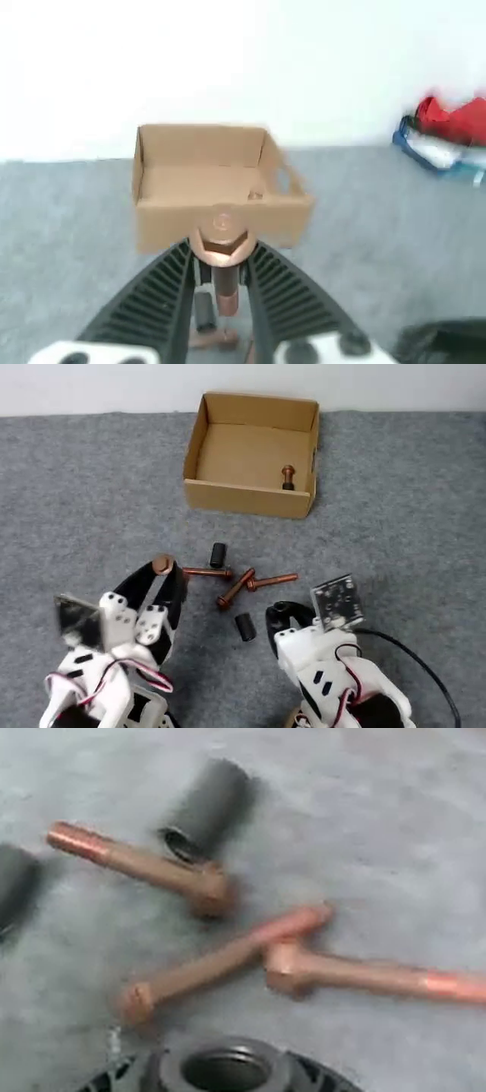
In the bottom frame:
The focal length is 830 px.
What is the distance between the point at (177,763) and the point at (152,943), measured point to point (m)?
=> 0.076 meters
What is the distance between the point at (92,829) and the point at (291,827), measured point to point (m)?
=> 0.072 meters
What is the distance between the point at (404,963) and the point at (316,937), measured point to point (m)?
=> 0.029 meters
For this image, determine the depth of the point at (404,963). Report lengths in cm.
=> 25.7 centimeters
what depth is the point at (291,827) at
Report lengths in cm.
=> 28.9 centimeters
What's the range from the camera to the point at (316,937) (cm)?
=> 26.6 centimeters
